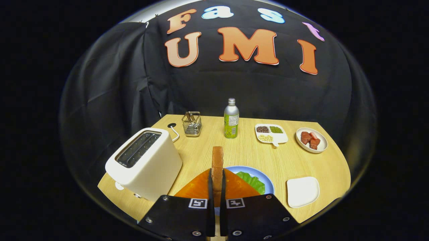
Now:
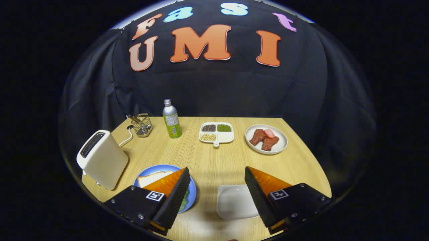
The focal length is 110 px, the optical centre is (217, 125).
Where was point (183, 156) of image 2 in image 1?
[247, 156]
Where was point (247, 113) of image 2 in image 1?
[289, 117]
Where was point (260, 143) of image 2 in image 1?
[308, 143]
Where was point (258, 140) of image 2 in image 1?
[307, 141]
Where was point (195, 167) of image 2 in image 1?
[262, 165]
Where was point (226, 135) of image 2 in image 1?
[281, 136]
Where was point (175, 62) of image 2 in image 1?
[224, 61]
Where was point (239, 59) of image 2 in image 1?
[285, 65]
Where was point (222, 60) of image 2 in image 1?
[271, 64]
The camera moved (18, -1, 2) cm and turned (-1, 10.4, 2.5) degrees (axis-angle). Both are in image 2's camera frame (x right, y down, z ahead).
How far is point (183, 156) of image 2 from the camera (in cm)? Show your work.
Same point in image 1: (247, 156)
Lens distortion: too large to triangulate
Depth ≈ 39.8 cm
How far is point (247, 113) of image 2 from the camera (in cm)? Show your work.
Same point in image 1: (289, 117)
Lens distortion: too large to triangulate
Depth ≈ 73.0 cm
